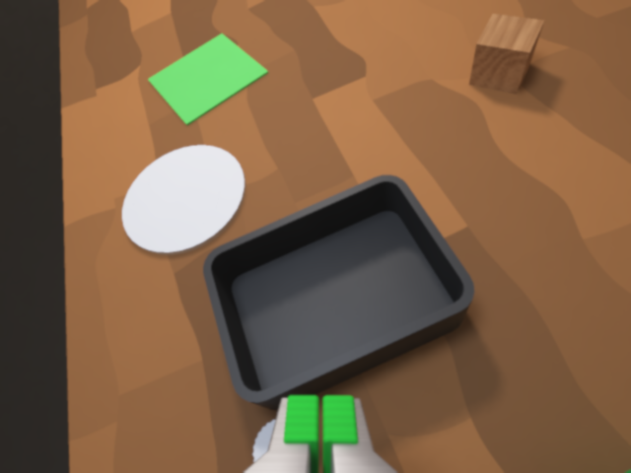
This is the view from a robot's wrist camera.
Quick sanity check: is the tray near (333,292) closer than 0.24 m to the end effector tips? Yes
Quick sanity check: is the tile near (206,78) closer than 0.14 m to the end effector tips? No
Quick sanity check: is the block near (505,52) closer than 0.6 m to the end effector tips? Yes
